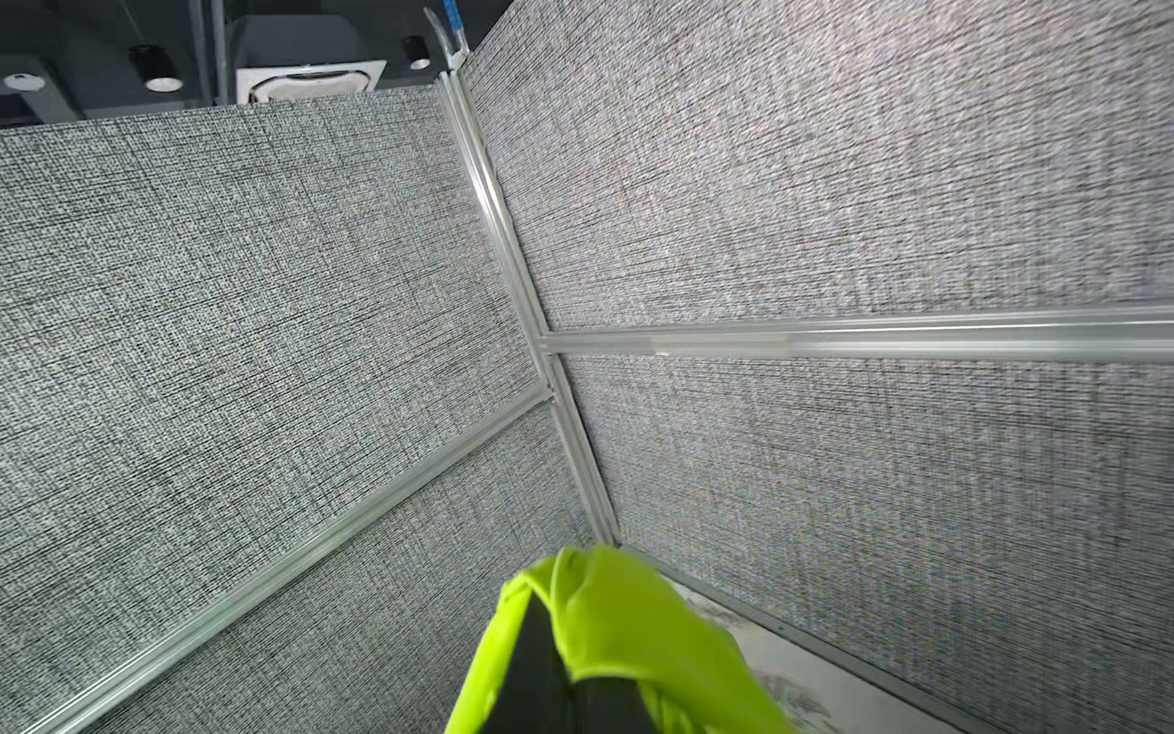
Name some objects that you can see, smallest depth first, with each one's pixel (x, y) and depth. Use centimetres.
gray fabric partition panel: [995, 539]; 42.2 cm
gray fabric partition panel: [688, 161]; 48.5 cm
gray fabric partition panel: [222, 331]; 53.7 cm
gray fabric partition panel: [383, 634]; 66.5 cm

